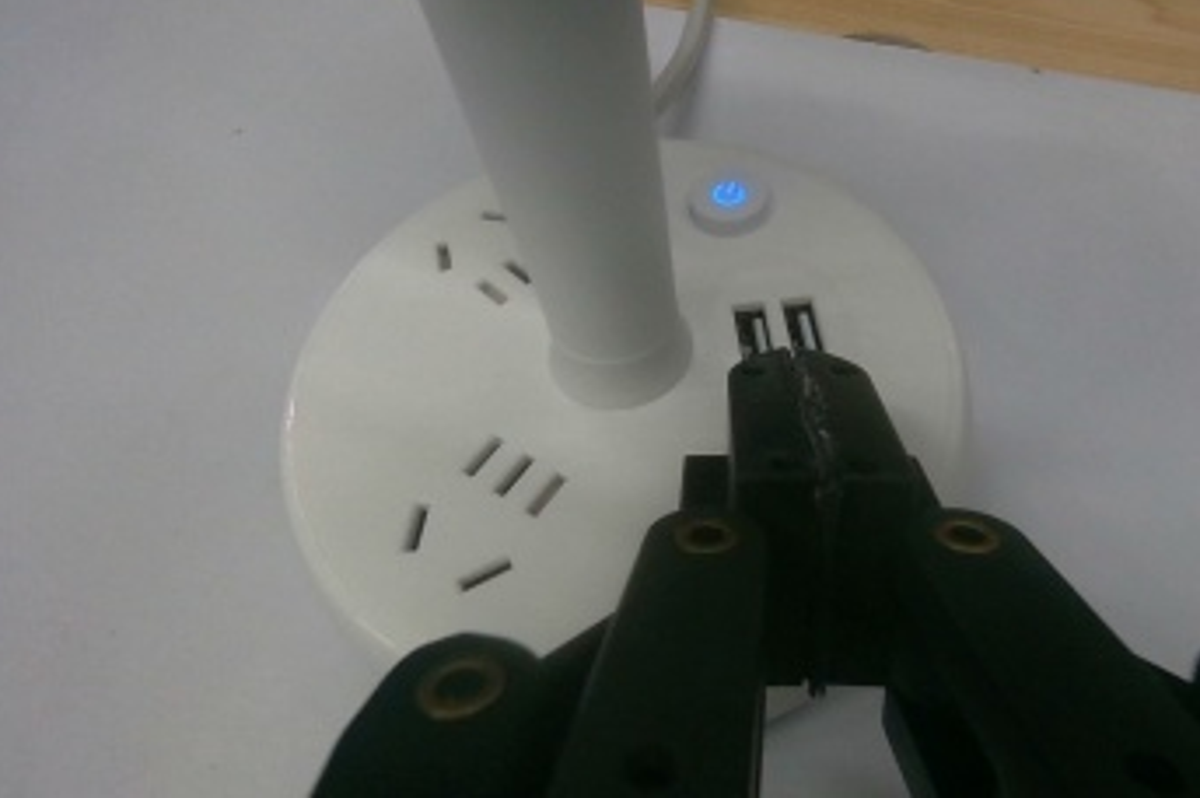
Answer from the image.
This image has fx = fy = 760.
Please work out how wide the blue-lit button seen at 725,201 is. Report lengths in cm.
1.5 centimeters
What's the camera's distance to the blue-lit button seen at 725,201?
a: 4.6 centimeters b: 6.8 centimeters c: 10.0 centimeters d: 14.8 centimeters
d
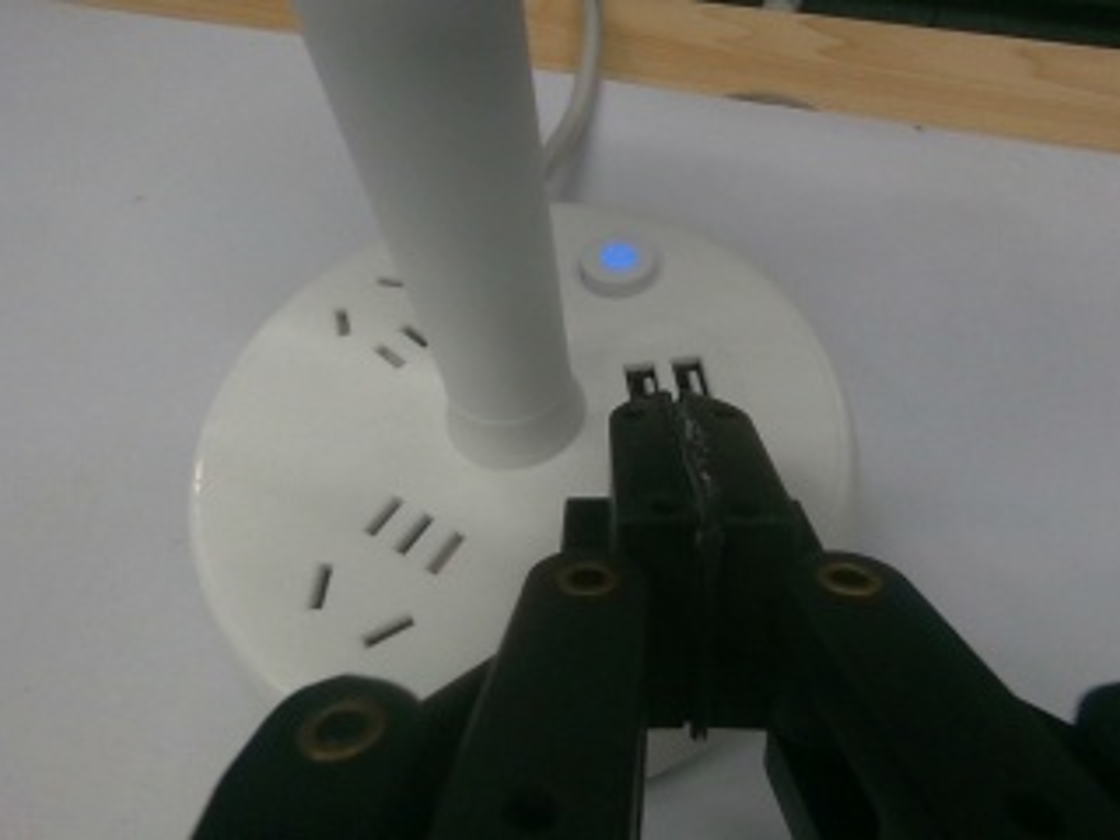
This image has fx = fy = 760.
What's the camera's distance to the blue-lit button seen at 621,257?
a: 10.0 centimeters b: 15.3 centimeters
b
